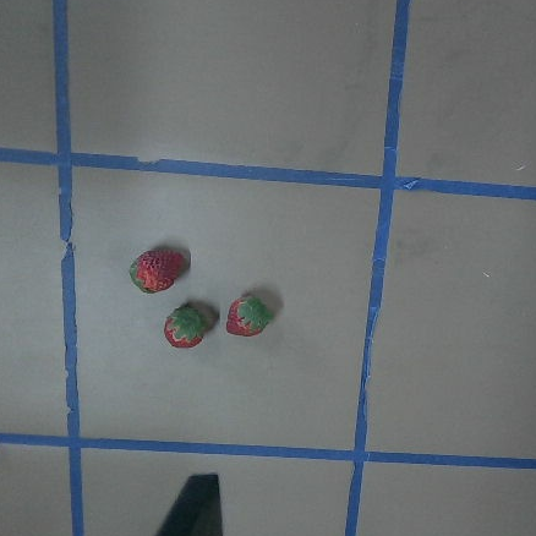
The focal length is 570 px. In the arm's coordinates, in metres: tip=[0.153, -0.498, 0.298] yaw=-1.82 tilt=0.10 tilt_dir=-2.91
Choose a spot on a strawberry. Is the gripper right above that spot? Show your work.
Strawberry: pixel (249, 313)
Spot straight below the gripper: (347, 279)
Gap right in the image ≈ -0.076 m
Gap up in the image ≈ -0.018 m
Image right, in the arm's axes = (cos(yaw), sin(yaw)) = (cos(-1.82), sin(-1.82)) = (-0.247, -0.969)
Image up, in the arm's axes = (-sin(yaw), cos(yaw)) = (0.969, -0.247)
Move = gap right × image right + gap up × image up = -0.076 × (-0.247, -0.969) + (-0.018) × (0.969, -0.247) = (0.001, 0.078) m
Target = tip + move = (0.153, -0.498) + (0.001, 0.078) = (0.154, -0.420) m
Length of the move = √(0.001² + 0.078²) = 0.078 m
Lined up (within 0.02 m)? 0.078 ≥ 0.02, so no
